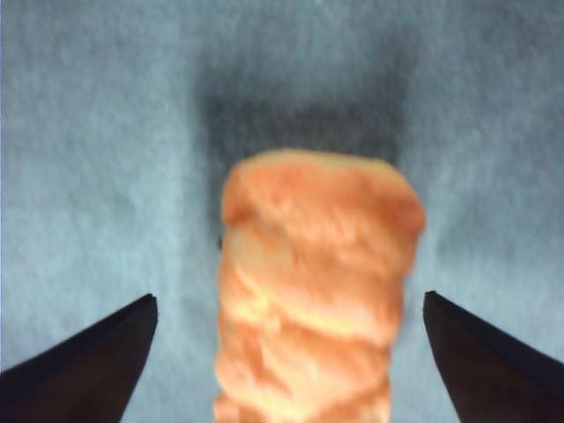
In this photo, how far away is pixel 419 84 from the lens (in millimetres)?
121

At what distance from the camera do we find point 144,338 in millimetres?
114

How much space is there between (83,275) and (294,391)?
0.325 ft

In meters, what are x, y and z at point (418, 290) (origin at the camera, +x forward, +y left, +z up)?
(0.142, -0.046, -0.029)

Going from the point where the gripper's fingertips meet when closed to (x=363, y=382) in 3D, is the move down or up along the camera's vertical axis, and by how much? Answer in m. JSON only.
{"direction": "down", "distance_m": 0.018}

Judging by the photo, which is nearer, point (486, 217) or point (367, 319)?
point (367, 319)

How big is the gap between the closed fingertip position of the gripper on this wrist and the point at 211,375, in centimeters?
6.7

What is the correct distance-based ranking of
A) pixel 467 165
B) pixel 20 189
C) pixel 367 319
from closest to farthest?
pixel 367 319
pixel 467 165
pixel 20 189

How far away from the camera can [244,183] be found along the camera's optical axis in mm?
105

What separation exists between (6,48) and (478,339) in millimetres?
167

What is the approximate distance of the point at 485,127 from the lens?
0.122 m

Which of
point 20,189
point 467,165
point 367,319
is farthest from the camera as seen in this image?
point 20,189

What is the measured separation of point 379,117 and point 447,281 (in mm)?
62

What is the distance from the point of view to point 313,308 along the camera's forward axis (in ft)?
0.341

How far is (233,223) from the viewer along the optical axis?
4.37 inches

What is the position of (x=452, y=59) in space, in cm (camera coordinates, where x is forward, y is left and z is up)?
(11.7, -4.8, 4.4)

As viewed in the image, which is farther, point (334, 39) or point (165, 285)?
point (165, 285)

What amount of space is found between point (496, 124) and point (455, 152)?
1.4 cm

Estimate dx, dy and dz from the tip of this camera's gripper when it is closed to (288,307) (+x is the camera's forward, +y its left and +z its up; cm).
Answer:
(-1.8, 0.1, 0.4)

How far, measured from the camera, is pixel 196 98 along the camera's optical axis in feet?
0.428

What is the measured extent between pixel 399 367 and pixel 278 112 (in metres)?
0.106

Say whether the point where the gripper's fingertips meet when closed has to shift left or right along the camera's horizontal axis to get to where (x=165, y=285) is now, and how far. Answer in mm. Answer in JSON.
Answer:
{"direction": "left", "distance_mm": 49}

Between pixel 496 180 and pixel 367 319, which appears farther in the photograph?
pixel 496 180

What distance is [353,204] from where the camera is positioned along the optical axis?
0.097 m

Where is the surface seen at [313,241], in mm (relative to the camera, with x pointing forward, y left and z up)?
(100, -6, -8)

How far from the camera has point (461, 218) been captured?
0.433 ft
